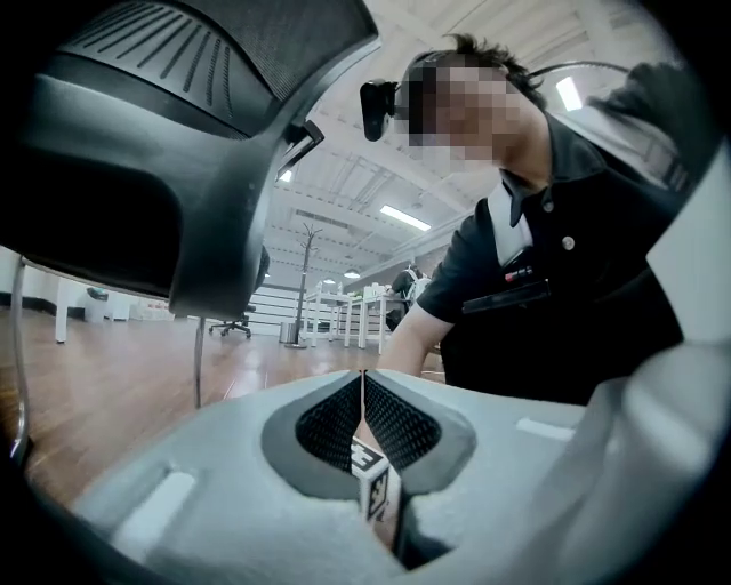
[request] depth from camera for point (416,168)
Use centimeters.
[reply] roughly 247.4 centimeters
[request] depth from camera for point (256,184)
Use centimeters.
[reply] roughly 9.0 centimeters
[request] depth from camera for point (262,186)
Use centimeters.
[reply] roughly 9.5 centimeters
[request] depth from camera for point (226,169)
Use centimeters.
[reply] roughly 7.5 centimeters
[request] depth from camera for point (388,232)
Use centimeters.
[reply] roughly 451.6 centimeters
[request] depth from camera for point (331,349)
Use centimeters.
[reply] roughly 221.7 centimeters
